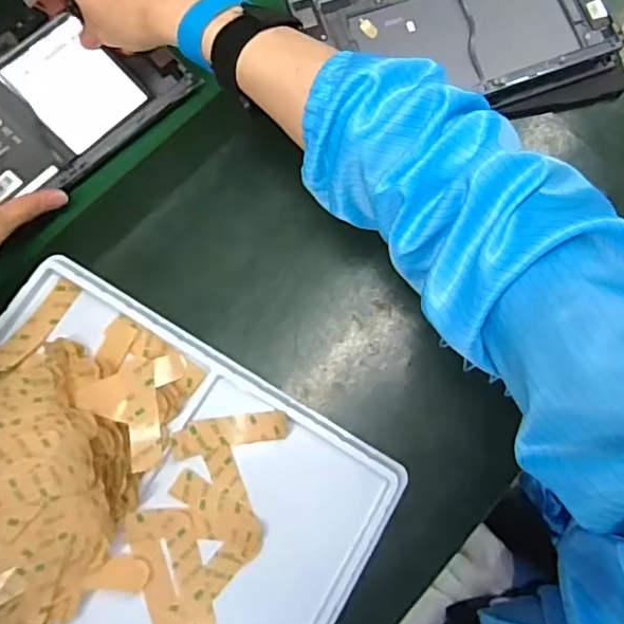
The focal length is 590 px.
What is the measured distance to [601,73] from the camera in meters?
0.459

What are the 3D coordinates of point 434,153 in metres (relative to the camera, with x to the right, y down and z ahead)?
(0.065, -0.084, 0.292)

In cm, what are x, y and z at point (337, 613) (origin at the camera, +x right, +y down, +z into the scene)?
(2.5, 20.3, 46.0)

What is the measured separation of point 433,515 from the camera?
1.531 ft

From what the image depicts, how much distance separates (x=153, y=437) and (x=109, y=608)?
0.383 ft

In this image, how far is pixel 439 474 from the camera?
0.472 m

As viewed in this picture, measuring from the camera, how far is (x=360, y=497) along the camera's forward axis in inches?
18.05

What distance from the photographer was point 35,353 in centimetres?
48.8

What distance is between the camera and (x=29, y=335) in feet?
1.616

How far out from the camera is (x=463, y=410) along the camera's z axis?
18.76 inches

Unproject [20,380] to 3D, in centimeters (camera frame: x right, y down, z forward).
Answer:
(-20.5, 4.1, 48.3)

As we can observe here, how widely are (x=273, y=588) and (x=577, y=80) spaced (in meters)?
0.467

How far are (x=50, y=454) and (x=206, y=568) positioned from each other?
136 mm

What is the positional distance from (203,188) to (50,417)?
0.202 meters

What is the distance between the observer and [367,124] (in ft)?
1.021

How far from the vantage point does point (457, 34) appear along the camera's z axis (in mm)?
444

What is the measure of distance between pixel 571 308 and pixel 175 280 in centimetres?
33.9

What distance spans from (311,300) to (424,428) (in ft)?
0.443
